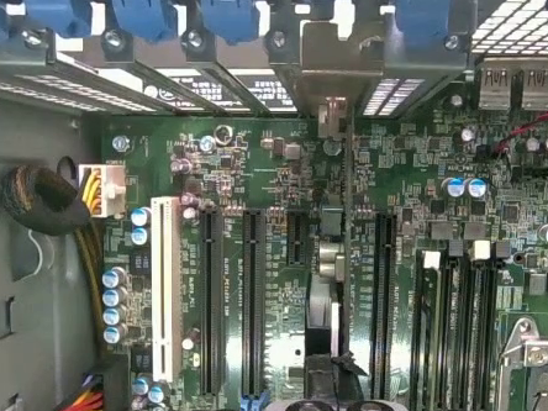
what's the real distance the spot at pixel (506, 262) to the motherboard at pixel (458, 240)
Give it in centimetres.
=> 3.1 cm.
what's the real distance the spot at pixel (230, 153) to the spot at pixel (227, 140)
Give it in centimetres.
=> 0.6 cm.
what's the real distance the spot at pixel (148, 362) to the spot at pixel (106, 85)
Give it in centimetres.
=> 13.9 cm.
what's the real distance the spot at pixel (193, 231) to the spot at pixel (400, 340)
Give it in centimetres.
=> 11.2 cm.
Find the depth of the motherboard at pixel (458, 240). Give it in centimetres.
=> 20.8 cm.
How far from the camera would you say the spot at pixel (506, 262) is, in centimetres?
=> 21.7 cm.
